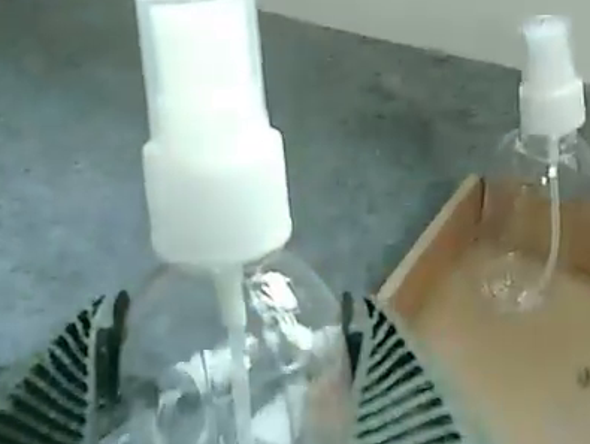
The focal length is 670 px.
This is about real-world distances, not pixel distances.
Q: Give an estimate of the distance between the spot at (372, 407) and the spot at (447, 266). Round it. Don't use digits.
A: twenty-six centimetres
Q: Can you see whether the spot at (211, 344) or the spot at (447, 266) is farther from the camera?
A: the spot at (447, 266)
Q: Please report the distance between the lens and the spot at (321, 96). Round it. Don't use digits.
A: forty-seven centimetres
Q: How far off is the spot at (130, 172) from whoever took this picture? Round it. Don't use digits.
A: forty-four centimetres
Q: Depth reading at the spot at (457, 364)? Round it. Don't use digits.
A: thirty-two centimetres
